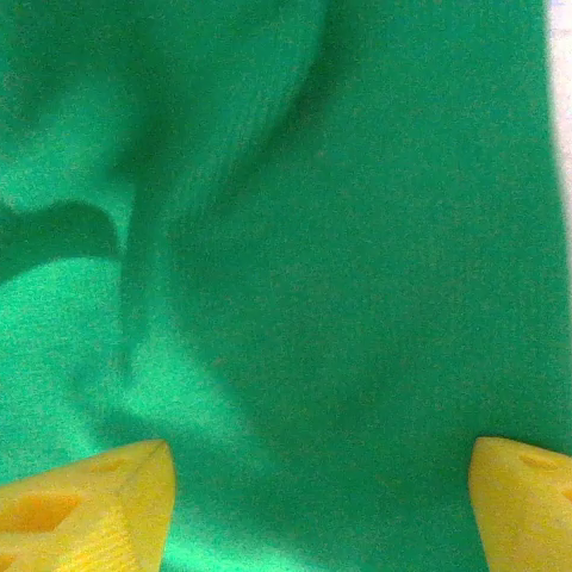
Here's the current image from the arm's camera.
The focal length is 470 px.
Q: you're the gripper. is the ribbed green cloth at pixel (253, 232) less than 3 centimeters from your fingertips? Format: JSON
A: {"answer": false}
